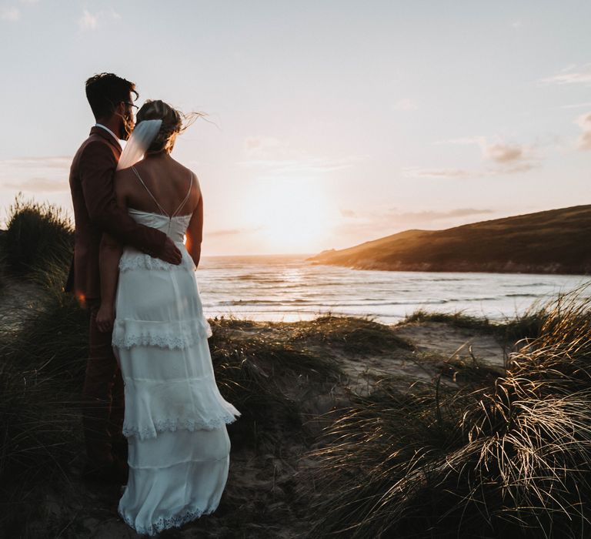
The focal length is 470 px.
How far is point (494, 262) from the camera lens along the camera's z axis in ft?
138

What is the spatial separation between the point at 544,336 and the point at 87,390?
3.12 metres

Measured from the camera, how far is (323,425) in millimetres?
3818

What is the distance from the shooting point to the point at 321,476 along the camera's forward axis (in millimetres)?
3027

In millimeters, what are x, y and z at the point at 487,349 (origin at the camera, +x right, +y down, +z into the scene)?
(2639, 1095, 6434)

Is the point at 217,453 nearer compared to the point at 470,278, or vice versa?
the point at 217,453

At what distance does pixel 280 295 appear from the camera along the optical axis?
2116 centimetres

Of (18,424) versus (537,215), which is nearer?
(18,424)

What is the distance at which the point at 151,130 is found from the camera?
2414mm

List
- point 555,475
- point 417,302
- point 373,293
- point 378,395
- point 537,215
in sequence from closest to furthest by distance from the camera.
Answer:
point 555,475 → point 378,395 → point 417,302 → point 373,293 → point 537,215

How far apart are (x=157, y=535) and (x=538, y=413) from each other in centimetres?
207

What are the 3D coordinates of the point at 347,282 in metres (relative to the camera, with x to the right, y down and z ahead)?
(3.27, 0.85, 29.45)

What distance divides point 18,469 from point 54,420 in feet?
0.92

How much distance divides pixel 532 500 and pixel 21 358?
3.74 m

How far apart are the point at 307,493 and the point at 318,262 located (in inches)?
2933

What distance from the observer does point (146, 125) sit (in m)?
2.41

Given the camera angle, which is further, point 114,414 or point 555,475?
point 114,414

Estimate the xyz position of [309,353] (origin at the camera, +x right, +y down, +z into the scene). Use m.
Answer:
(0.14, 0.85, 4.70)

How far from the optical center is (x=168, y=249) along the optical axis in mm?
2537

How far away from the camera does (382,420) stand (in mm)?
2902

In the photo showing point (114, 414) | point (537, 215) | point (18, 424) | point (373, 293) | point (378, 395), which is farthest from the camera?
point (537, 215)

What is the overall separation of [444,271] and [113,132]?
42.4m

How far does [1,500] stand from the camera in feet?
7.64
